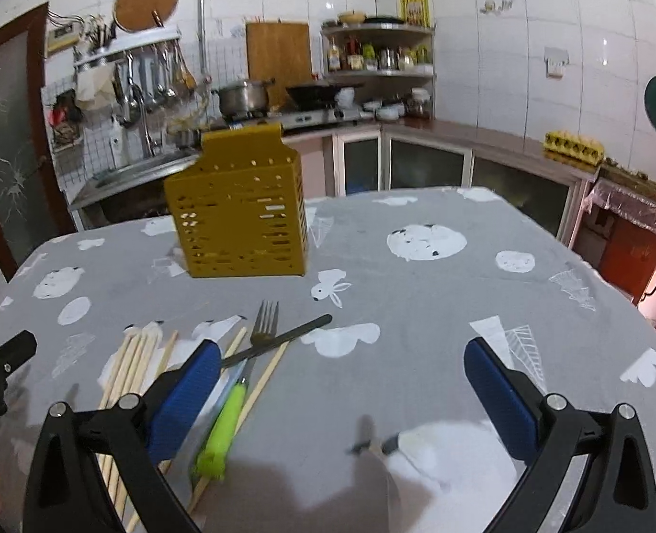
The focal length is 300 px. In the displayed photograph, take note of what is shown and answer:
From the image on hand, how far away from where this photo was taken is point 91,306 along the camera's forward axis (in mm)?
304

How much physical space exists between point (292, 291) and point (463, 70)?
6.172 ft

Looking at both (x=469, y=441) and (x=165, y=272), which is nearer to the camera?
(x=469, y=441)

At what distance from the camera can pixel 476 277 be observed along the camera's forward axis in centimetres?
31.8

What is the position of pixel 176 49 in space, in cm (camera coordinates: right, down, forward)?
(-81.7, -112.1, 108.6)

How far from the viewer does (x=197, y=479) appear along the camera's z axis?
15.0 centimetres

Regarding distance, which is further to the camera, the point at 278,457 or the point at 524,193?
the point at 524,193

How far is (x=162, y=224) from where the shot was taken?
0.48 m

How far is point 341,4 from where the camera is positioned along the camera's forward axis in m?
1.48

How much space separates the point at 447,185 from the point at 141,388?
142.4cm

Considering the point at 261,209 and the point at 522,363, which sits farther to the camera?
the point at 261,209

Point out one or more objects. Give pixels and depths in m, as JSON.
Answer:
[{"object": "wooden counter", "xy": [483, 139], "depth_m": 1.100}, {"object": "green handle", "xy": [239, 389], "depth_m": 0.208}, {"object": "dark utensil", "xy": [288, 334], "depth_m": 0.265}]

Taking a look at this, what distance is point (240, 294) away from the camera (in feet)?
1.07

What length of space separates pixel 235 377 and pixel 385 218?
32.5 centimetres

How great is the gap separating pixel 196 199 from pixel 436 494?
34.7cm

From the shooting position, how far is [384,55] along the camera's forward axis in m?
1.52

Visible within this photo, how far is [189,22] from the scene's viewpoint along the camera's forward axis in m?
1.06

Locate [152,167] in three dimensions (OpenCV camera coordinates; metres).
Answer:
(-0.736, -0.402, 1.021)
